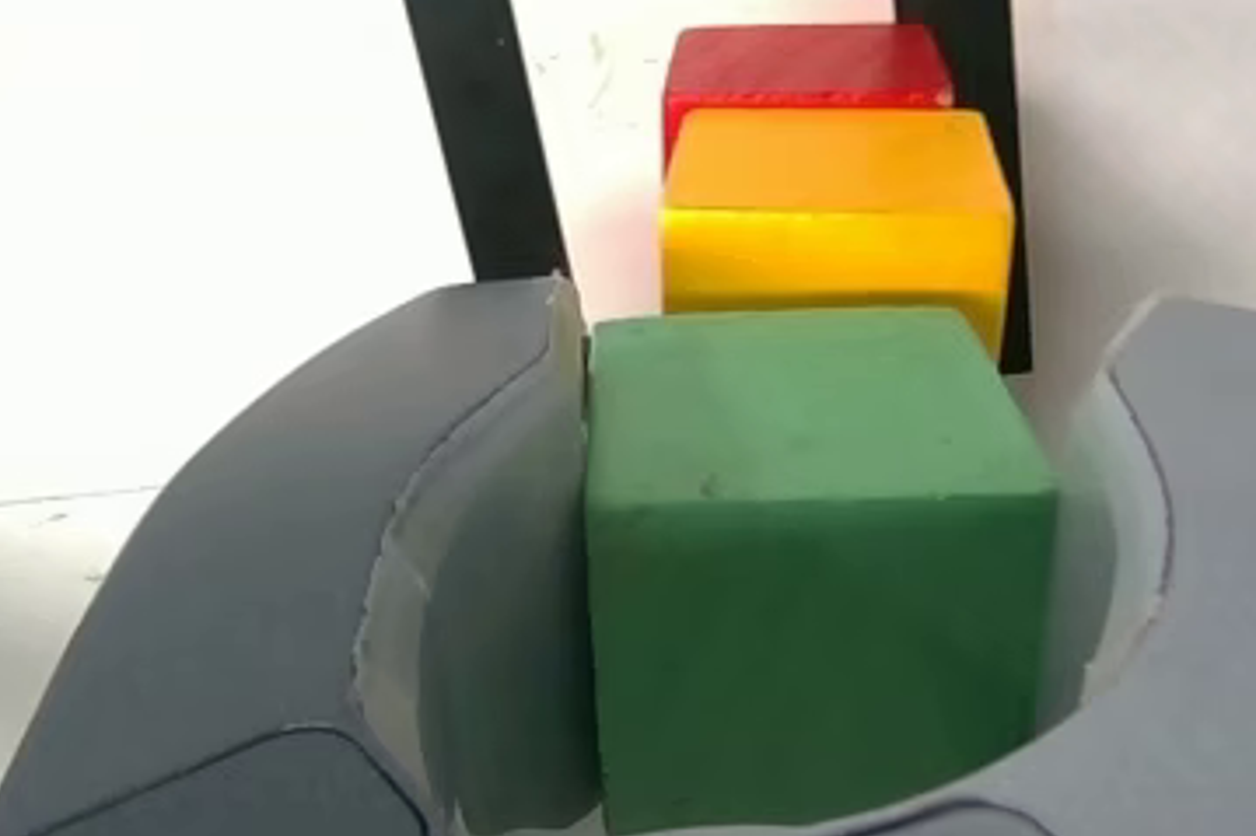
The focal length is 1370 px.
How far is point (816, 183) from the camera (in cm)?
16.1
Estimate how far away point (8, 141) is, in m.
0.251
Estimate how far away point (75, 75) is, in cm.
24.3
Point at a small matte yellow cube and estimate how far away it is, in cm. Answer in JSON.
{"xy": [834, 204], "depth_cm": 15.6}
